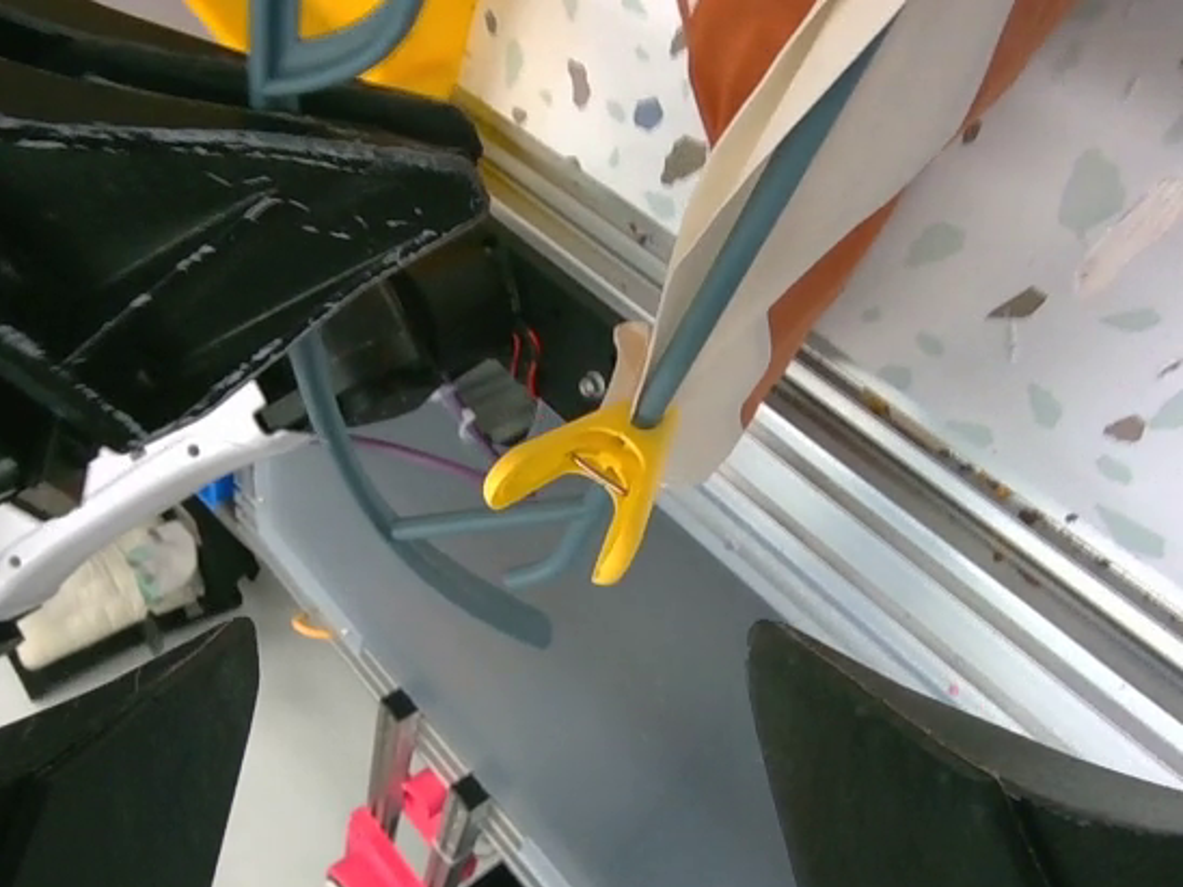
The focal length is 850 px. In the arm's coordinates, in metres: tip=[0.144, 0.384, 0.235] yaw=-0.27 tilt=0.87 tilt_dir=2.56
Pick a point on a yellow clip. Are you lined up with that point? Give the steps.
Yellow clip: at (590, 465)
Going straight down, the gripper lands at: (1036, 303)
Offset right in the image: about -0.025 m
Offset up in the image: about 0.004 m
Image right, in the arm's axes = (cos(yaw), sin(yaw)) = (cos(-0.27), sin(-0.27)) = (0.964, -0.267)
Image up, in the arm's axes = (-sin(yaw), cos(yaw)) = (0.267, 0.964)
Move = offset right * image right + offset up * image up = -0.025 * (0.964, -0.267) + 0.004 * (0.267, 0.964) = (-0.023, 0.011) m
New position = tip + move = (0.144, 0.384) + (-0.023, 0.011) = (0.121, 0.395) m
Distance to move = sqrt((-0.023)^2 + 0.011^2) = 0.025 m
Lined up (within 0.02 m)? 0.025 >= 0.02, so no
